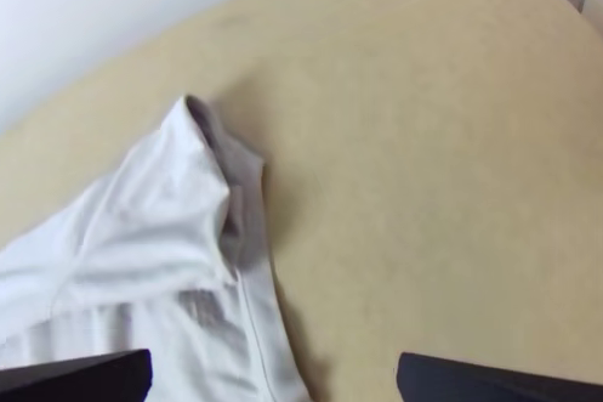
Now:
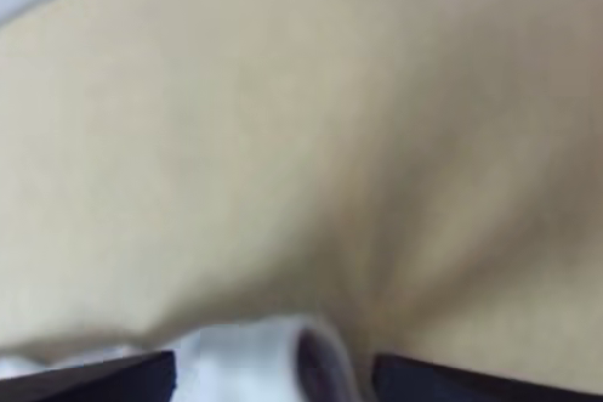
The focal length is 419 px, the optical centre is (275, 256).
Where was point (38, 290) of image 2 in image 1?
[105, 167]
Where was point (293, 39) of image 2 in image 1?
[205, 55]
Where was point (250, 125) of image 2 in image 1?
[192, 82]
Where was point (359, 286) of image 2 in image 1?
[231, 111]
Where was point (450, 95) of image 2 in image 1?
[258, 50]
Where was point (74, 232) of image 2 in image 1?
[125, 138]
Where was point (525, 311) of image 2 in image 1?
[298, 97]
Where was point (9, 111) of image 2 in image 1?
[92, 111]
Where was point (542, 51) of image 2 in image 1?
[295, 24]
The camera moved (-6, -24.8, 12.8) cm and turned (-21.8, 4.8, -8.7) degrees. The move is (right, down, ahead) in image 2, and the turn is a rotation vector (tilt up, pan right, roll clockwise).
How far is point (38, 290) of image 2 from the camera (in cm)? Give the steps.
Same point in image 1: (105, 167)
Lens distortion: too large to triangulate
Depth ≈ 15.9 cm
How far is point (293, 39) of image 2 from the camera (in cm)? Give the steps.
Same point in image 1: (205, 55)
Lens distortion: too large to triangulate
Depth ≈ 13.2 cm
